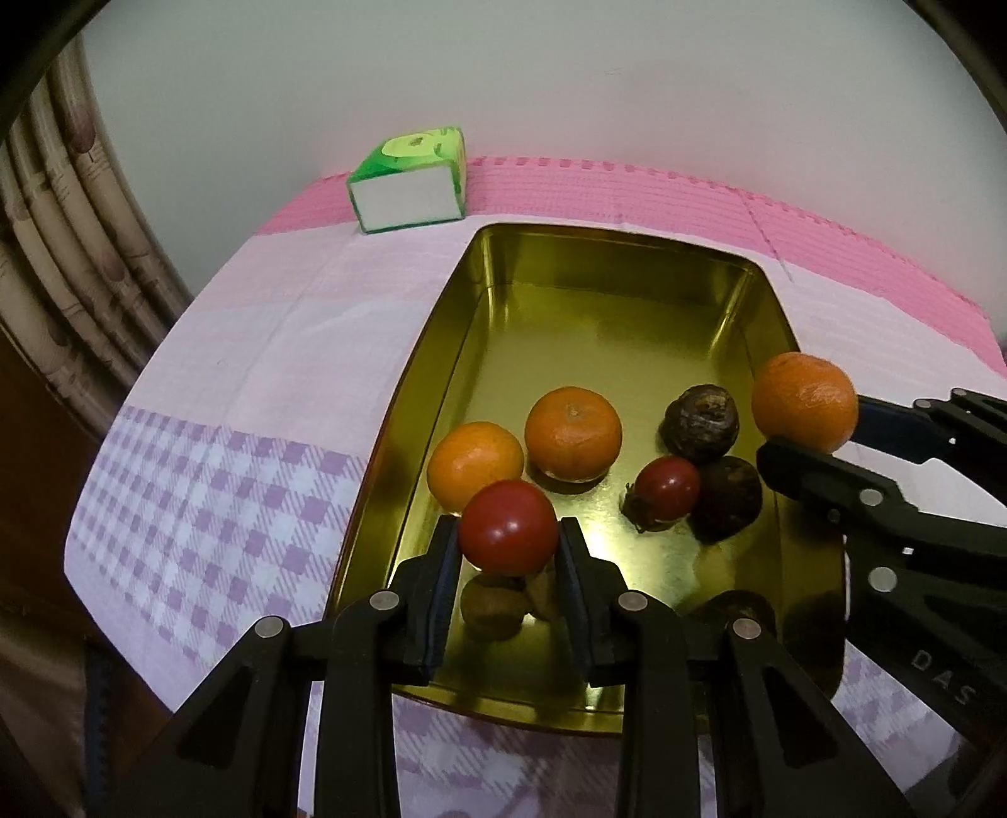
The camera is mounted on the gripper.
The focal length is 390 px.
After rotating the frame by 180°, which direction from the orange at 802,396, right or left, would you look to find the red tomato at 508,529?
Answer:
right
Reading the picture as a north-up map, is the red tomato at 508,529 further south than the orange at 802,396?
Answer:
yes
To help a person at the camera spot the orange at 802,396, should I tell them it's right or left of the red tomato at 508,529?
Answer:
right
